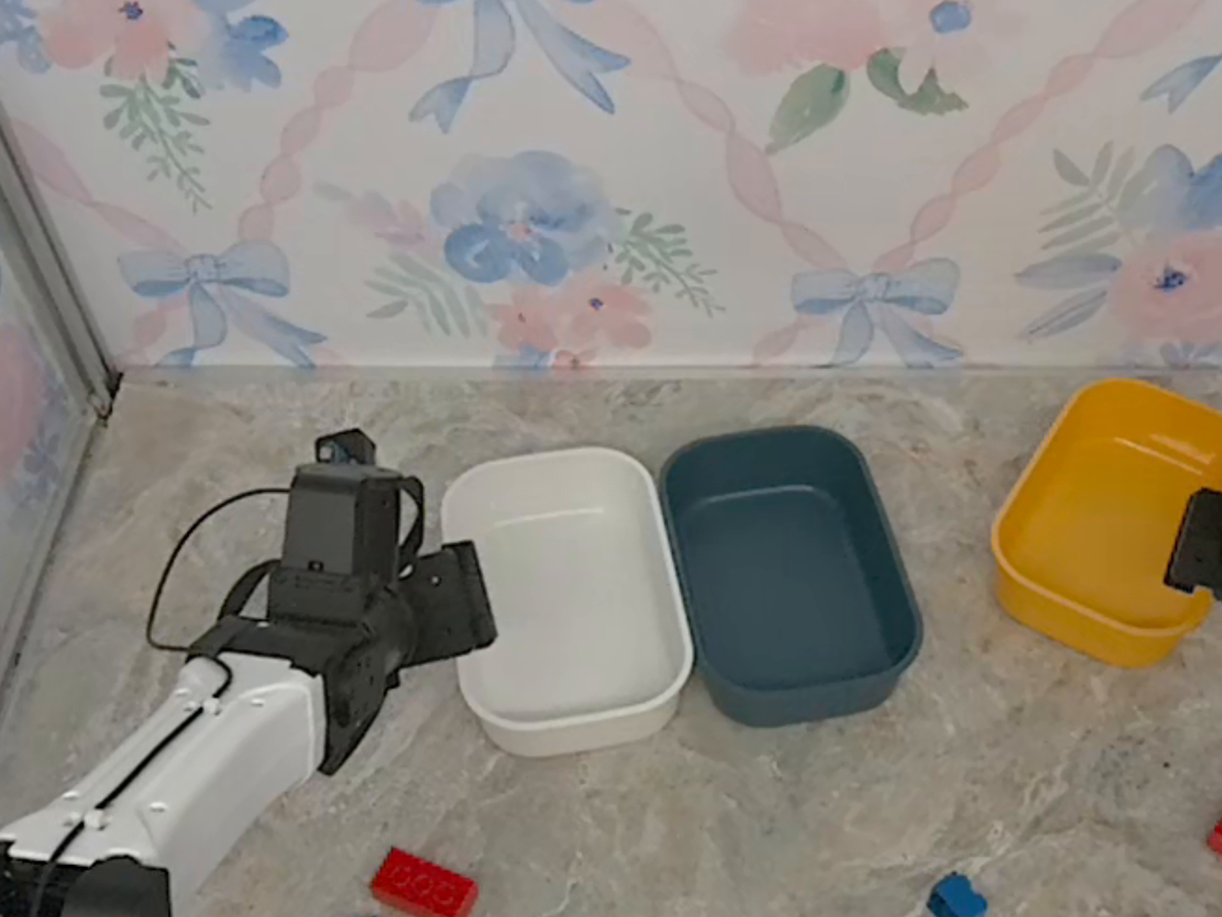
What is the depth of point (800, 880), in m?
0.94
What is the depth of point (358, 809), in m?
0.97
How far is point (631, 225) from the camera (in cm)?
114.9
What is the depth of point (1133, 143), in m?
1.09
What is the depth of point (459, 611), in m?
0.85
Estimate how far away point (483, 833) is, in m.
0.96
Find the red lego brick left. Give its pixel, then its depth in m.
(421, 886), 0.911 m
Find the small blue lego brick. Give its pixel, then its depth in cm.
(959, 908), 89.6 cm
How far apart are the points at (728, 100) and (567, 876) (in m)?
0.58
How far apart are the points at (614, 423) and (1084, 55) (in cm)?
47.2
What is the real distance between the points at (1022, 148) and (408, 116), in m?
0.48
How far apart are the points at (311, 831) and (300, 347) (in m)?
0.47
